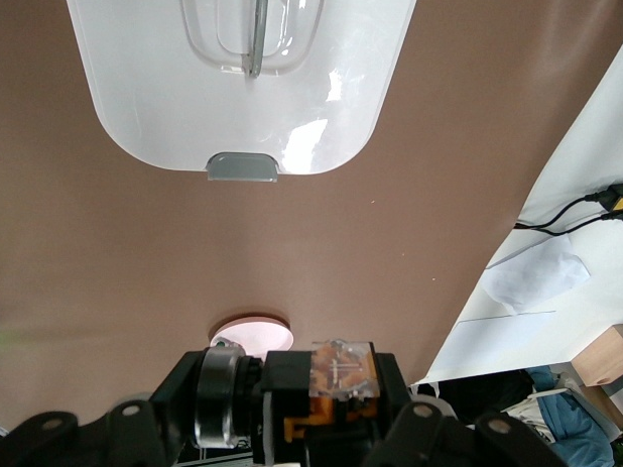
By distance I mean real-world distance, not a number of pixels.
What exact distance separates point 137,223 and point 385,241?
417 mm

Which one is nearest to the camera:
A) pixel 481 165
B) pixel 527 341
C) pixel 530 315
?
pixel 481 165

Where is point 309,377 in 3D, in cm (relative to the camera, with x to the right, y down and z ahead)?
(-0.1, 4.9, 13.1)

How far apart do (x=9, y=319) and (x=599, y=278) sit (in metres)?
1.294

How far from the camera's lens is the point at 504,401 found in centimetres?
200.6

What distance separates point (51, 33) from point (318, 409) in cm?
45.4

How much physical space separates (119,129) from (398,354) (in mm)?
949

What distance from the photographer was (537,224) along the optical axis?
759 mm

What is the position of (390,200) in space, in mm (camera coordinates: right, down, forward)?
(129, -54, 637)

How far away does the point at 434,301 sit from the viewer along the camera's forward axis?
898mm

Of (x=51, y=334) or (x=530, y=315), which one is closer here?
(x=51, y=334)

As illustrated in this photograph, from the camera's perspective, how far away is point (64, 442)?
100 mm

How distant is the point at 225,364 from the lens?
136 mm

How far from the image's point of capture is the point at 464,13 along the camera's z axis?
1.449 ft

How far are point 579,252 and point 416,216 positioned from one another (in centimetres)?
45.7

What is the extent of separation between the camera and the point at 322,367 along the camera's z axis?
136 millimetres

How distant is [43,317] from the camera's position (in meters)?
0.711

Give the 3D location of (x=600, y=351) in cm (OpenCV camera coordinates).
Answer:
(95.2, 38.9, 127.0)

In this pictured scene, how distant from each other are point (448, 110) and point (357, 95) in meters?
0.254

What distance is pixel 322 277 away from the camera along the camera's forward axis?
0.762 meters

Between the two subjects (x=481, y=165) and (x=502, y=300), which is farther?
(x=502, y=300)

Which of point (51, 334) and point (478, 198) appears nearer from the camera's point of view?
point (478, 198)

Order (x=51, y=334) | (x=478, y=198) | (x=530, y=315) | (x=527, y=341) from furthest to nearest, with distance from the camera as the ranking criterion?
(x=527, y=341)
(x=530, y=315)
(x=51, y=334)
(x=478, y=198)
